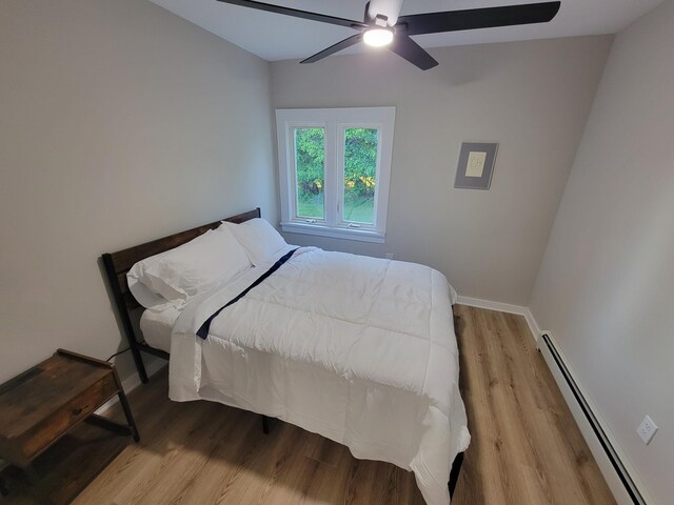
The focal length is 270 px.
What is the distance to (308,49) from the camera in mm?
2477

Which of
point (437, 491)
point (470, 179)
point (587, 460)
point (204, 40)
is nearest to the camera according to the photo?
point (437, 491)

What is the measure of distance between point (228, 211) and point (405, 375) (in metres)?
2.17

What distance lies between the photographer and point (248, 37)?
2.21 meters

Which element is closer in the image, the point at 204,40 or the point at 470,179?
the point at 204,40

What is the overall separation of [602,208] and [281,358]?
2.34m

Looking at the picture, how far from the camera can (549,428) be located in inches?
66.0

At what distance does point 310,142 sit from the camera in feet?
10.1

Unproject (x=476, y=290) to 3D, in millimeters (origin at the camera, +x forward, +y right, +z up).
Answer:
(2936, 1543, -425)

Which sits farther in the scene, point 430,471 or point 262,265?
point 262,265

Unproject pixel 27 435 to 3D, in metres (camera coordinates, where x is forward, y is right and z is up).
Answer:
(1.05, -1.22, -0.72)

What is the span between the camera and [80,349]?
155cm

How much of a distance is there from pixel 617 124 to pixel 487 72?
1.04m

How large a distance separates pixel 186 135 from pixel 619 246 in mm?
3041

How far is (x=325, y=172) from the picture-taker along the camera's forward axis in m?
3.08

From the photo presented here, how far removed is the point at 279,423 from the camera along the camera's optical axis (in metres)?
1.67

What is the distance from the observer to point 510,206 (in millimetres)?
2561

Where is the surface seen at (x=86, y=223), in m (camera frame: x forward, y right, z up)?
(1.49, -1.41, 0.16)

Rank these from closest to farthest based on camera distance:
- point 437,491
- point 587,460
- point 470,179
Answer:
1. point 437,491
2. point 587,460
3. point 470,179

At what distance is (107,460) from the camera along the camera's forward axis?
1.40 m

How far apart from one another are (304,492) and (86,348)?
58.6 inches

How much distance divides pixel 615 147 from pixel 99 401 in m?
3.42

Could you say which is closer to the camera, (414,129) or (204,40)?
(204,40)
